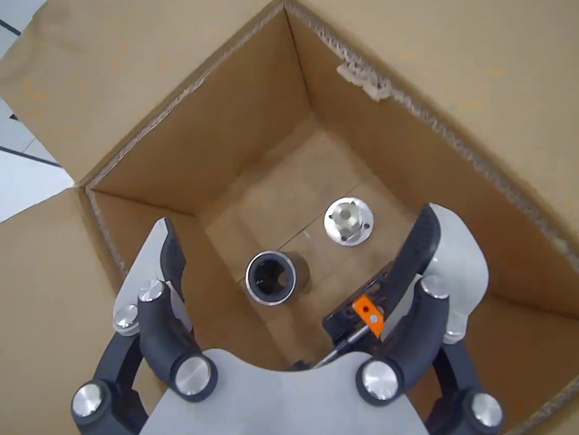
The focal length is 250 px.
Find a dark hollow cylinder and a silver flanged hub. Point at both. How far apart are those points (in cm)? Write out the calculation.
Dark hollow cylinder: pixel (273, 279), depth ≈ 26.2 cm
Silver flanged hub: pixel (348, 223), depth ≈ 28.7 cm
Gap in the image plane ≈ 10.1 cm
Depth gap = 28.7 - 26.2 = 2.5 cm
Total distance = √(gap in the image plane² + depth gap²) = √(10.1² + 2.5²) = 10.4 cm
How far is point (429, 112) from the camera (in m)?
0.140
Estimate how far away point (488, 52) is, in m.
0.125
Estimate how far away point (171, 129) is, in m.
0.216
